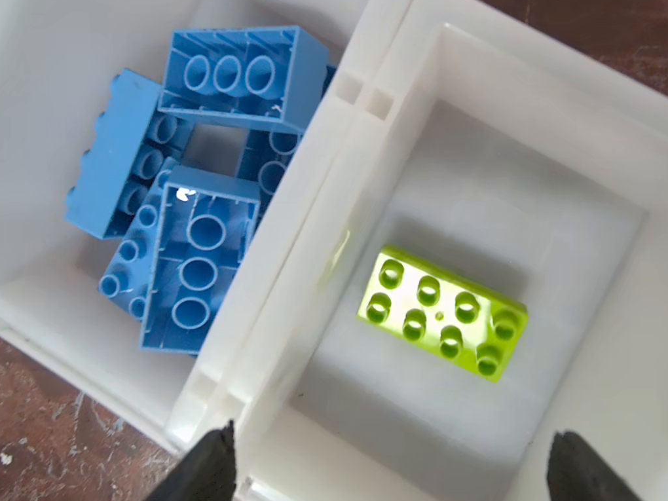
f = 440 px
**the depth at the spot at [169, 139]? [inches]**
7.9

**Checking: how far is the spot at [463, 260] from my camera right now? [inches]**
7.4

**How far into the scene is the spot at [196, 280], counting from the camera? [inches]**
6.9

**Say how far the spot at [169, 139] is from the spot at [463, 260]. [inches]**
5.4

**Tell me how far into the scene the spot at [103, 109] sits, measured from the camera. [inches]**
7.7

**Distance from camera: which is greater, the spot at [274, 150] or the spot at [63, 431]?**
spot at [63, 431]

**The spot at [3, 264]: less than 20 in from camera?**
Yep.

